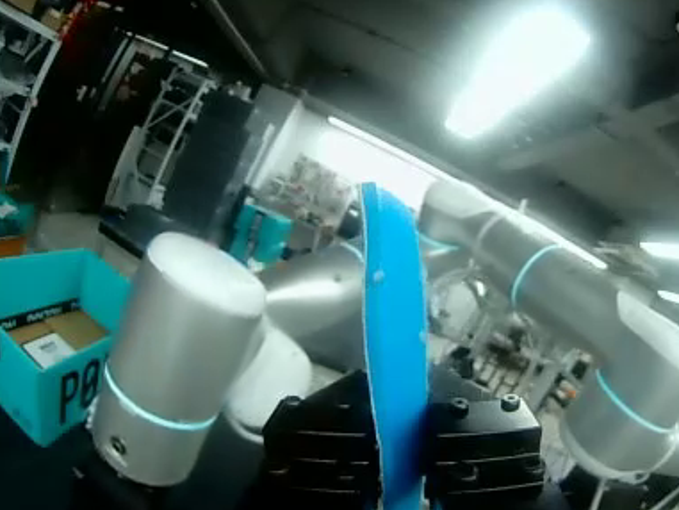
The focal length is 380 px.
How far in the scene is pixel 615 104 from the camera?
2.224 metres

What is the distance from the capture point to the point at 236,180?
76.66 inches

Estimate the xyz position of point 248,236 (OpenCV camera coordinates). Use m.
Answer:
(-0.556, -0.108, 2.251)

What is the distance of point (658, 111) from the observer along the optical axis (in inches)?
68.42

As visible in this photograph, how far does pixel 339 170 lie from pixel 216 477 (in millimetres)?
5144

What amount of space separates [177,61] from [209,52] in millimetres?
596

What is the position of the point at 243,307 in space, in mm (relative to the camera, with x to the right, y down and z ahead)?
(-60, 33, 227)

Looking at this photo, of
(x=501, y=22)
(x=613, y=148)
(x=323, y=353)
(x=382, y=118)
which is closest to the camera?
(x=323, y=353)

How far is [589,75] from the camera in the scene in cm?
221.5

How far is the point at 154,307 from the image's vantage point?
0.686 ft

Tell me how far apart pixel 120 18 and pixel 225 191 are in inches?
156.27

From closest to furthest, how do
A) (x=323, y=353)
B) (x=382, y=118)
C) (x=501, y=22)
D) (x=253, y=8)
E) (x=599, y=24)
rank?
(x=323, y=353) → (x=599, y=24) → (x=501, y=22) → (x=253, y=8) → (x=382, y=118)

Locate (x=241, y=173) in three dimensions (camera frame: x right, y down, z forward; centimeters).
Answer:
(-54.6, -43.2, 198.9)

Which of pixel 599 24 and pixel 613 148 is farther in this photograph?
pixel 613 148

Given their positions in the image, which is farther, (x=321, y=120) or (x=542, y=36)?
(x=321, y=120)

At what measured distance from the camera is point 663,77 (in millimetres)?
1607

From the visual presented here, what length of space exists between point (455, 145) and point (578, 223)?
82.74 inches

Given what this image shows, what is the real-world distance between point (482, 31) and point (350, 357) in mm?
2675

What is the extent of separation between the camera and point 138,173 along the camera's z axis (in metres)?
4.126

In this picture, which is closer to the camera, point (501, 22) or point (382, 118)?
point (501, 22)

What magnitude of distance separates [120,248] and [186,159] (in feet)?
1.996

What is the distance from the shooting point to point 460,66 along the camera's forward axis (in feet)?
10.495

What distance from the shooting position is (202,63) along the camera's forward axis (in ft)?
14.820
